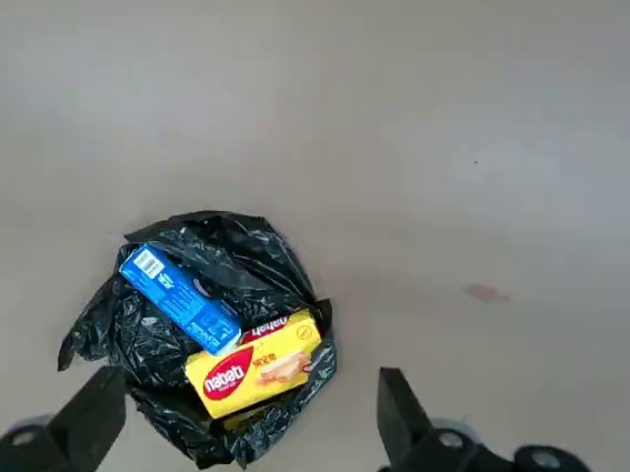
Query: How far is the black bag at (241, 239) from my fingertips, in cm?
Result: 43.7 centimetres
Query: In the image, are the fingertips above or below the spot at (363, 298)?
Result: below
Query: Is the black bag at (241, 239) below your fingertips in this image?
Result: no
